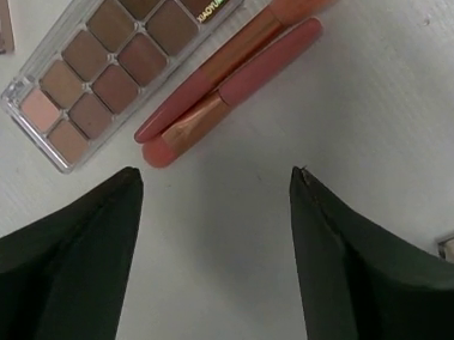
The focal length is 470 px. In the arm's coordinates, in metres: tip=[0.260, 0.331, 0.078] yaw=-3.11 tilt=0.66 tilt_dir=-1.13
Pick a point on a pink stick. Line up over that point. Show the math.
Pink stick: pixel (234, 82)
Where the gripper would land: (263, 125)
Gap right in the picture ≈ -0.011 m
Gap up in the picture ≈ 0.020 m
Picture right, in the arm's axes = (cos(yaw), sin(yaw)) = (cos(-3.11), sin(-3.11)) = (-1.000, -0.032)
Picture up, in the arm's axes = (-sin(yaw), cos(yaw)) = (0.032, -1.000)
Move = gap right × picture right + gap up × picture up = -0.011 × (-1.000, -0.032) + 0.020 × (0.032, -1.000) = (0.012, -0.020) m
Goal = tip + move = (0.260, 0.331) + (0.012, -0.020) = (0.272, 0.311) m
Distance to move = √(0.012² + (-0.020)²) = 0.023 m
Lined up to begin with (within 0.02 m)? 0.023 ≥ 0.02, so no
